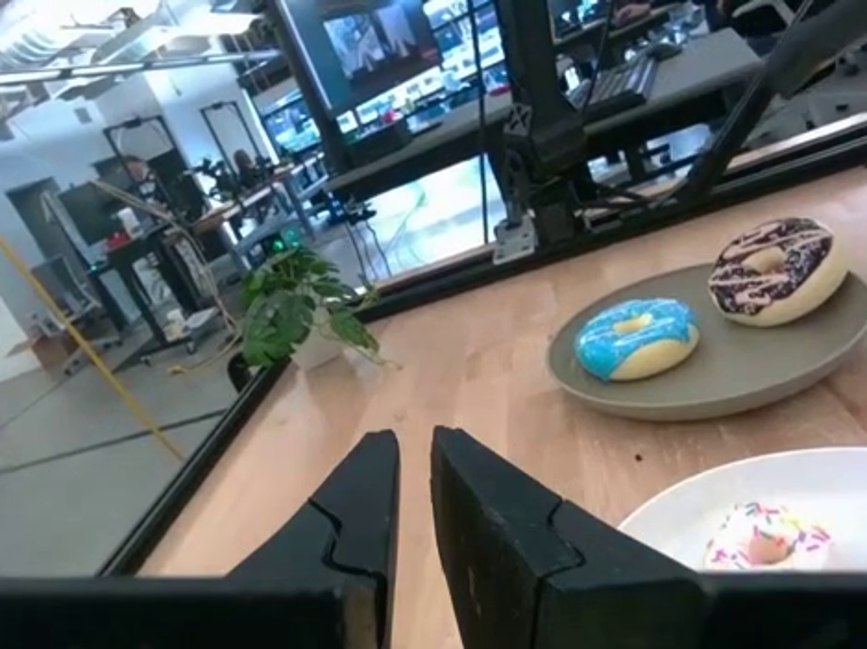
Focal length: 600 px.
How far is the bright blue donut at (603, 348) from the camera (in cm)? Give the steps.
Physical size ~ 7.9 cm
Opposite edges: (579, 358), (686, 307)
Size in pixels = sqrt((686 - 579)**2 + (358 - 307)**2) = 119 px
Distance = focal length * physical size / size in pixels = 600 * 7.9 / 119 = 39.8 cm
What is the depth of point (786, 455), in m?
0.280
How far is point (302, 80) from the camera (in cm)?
111.1
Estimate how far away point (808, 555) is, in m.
0.232
